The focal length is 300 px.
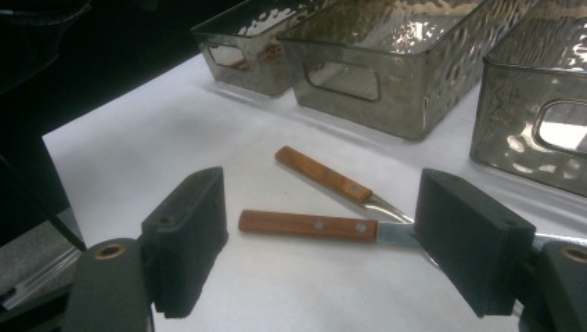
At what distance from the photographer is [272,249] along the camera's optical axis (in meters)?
0.207

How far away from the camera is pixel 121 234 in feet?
0.841

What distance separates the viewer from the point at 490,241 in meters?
0.068

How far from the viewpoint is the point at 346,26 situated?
0.360 meters

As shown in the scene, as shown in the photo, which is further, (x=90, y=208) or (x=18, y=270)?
(x=18, y=270)

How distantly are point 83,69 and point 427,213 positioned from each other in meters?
1.141

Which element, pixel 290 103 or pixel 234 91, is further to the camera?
pixel 234 91

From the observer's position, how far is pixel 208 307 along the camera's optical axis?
18.7 centimetres

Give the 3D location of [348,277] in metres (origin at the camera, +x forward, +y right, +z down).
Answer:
(0.179, 0.033, 0.067)

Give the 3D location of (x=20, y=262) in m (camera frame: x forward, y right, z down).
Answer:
(1.289, -1.176, 0.415)

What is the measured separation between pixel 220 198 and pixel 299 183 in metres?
0.158

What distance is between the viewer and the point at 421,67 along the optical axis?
201mm

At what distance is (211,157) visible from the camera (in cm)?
30.8

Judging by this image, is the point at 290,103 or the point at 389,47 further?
the point at 389,47

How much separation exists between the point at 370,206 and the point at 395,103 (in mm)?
84

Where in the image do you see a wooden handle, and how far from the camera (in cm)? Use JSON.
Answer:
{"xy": [309, 224], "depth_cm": 20.0}

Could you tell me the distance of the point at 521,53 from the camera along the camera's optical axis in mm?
210

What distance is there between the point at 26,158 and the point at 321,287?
133.2 centimetres
